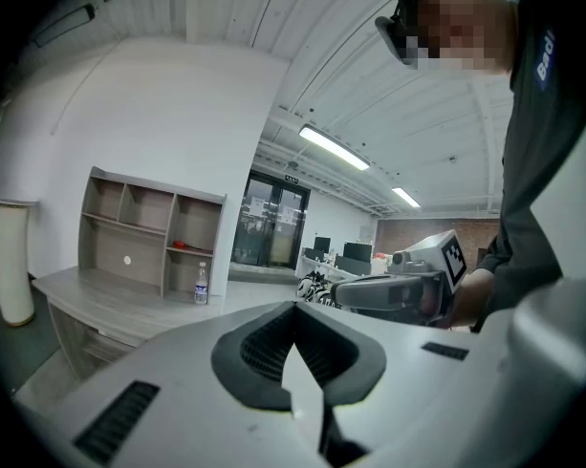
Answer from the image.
- depth to point column 375, row 153: 7.0 ft.
- point column 299, row 290 depth value: 9.2 ft.
- depth of point column 277, row 293: 9.2 ft.
- distance camera to point column 349, row 256: 8.0 ft.
